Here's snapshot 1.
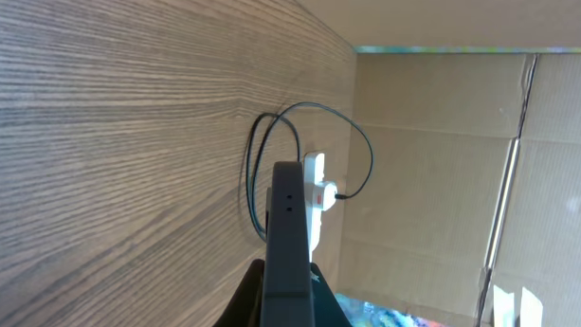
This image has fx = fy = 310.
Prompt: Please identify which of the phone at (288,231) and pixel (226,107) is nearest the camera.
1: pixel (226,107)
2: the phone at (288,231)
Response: 2: the phone at (288,231)

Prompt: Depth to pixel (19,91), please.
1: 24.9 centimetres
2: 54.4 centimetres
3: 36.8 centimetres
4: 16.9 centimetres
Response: 4: 16.9 centimetres

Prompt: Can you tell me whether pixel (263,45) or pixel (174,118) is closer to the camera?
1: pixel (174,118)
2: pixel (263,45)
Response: 1: pixel (174,118)

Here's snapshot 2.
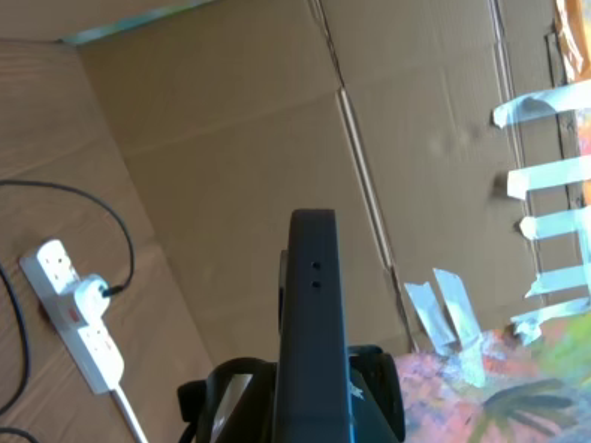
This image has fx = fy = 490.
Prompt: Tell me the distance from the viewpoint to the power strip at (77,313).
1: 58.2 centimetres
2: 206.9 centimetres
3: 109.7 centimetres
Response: 1: 58.2 centimetres

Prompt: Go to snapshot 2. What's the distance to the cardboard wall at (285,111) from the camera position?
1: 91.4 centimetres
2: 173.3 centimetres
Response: 1: 91.4 centimetres

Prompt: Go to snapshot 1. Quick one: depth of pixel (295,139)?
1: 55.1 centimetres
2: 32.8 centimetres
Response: 1: 55.1 centimetres

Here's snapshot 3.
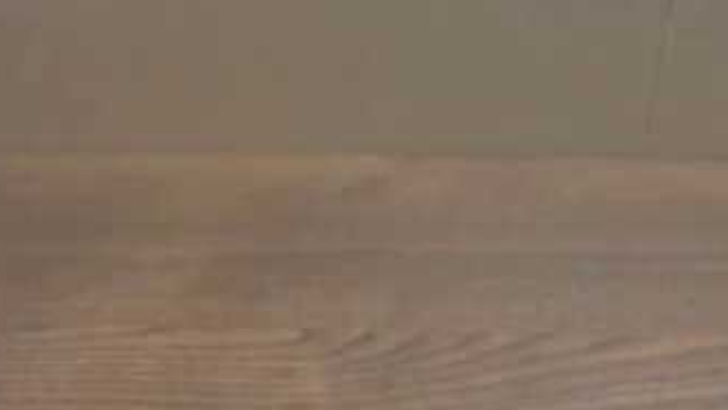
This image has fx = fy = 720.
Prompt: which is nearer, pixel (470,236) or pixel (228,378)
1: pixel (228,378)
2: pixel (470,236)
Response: 1: pixel (228,378)

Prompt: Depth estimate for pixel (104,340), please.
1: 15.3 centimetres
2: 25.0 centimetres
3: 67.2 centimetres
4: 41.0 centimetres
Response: 4: 41.0 centimetres

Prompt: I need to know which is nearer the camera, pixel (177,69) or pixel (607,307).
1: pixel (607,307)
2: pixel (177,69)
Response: 1: pixel (607,307)

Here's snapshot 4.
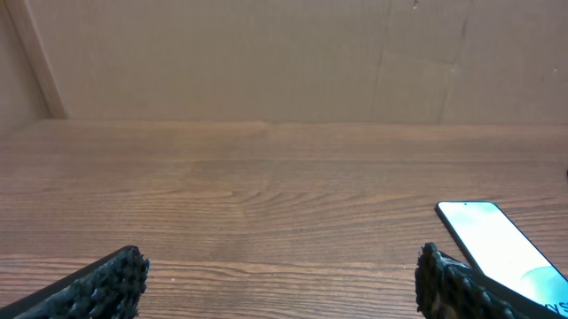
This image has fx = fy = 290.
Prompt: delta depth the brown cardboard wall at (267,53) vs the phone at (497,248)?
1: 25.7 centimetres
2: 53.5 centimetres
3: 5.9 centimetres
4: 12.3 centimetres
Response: 1: 25.7 centimetres

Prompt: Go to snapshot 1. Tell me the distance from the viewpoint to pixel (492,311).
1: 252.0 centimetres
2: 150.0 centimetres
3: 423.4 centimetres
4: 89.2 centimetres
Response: 4: 89.2 centimetres

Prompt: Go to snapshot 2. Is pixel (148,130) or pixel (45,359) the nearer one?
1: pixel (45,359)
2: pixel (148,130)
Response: 1: pixel (45,359)

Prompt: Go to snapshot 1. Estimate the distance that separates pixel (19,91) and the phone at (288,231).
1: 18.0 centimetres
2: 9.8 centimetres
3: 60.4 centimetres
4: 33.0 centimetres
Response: 1: 18.0 centimetres

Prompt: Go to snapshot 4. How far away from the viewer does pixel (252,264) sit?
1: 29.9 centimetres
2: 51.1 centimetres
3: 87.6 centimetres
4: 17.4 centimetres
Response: 1: 29.9 centimetres

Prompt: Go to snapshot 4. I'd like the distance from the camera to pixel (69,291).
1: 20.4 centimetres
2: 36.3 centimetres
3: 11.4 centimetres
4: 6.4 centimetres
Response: 4: 6.4 centimetres

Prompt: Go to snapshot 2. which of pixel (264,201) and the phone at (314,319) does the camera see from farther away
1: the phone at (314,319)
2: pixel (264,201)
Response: 2: pixel (264,201)

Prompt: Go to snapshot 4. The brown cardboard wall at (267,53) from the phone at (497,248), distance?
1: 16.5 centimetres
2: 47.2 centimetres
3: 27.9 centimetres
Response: 2: 47.2 centimetres

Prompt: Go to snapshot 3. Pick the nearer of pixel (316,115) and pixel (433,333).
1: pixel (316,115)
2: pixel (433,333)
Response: 2: pixel (433,333)

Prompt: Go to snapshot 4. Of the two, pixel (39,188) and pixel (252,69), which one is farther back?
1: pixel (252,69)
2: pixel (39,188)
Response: 1: pixel (252,69)

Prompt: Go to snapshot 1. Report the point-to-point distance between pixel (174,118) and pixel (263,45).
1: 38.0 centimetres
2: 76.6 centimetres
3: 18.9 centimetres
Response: 3: 18.9 centimetres

